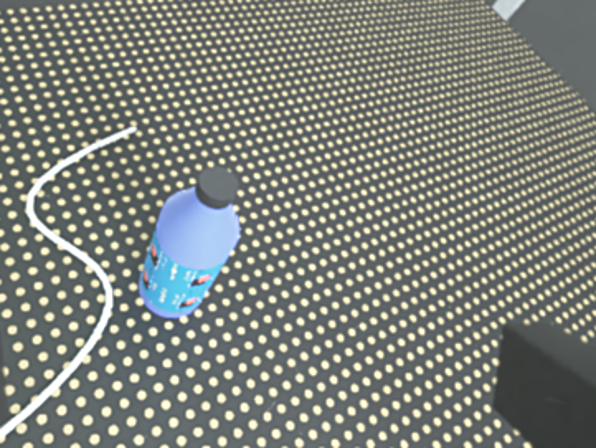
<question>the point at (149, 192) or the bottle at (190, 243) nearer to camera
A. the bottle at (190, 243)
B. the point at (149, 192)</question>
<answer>A</answer>
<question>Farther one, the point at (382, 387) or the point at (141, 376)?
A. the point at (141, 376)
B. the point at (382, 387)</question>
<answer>B</answer>
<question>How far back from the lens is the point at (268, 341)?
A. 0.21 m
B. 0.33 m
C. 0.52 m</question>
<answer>C</answer>
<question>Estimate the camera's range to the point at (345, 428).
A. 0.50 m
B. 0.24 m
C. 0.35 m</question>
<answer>A</answer>
